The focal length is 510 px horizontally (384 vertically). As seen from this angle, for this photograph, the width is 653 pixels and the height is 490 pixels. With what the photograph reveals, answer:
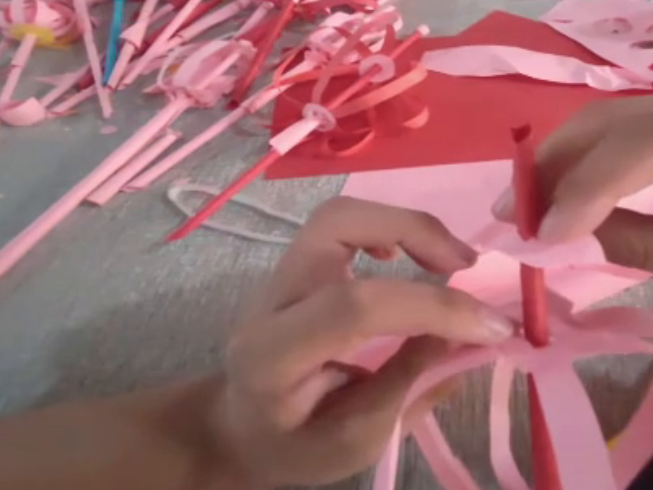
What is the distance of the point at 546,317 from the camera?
15.5cm

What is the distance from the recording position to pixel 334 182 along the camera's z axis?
37.7 cm

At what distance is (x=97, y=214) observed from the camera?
0.397 metres

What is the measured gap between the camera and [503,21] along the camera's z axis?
449 millimetres

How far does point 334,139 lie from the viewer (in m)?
0.390

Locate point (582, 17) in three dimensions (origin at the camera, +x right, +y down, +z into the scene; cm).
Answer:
(25.8, -29.6, 42.8)

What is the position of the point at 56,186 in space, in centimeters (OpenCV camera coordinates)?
(-19.8, -6.3, 42.7)

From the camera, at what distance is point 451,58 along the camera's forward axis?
16.67 inches

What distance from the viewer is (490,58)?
41.3 centimetres

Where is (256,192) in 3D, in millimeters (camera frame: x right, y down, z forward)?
(-48, -50, 381)

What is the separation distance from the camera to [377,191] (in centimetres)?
36.3

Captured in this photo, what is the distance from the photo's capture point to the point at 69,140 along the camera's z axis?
0.453 metres
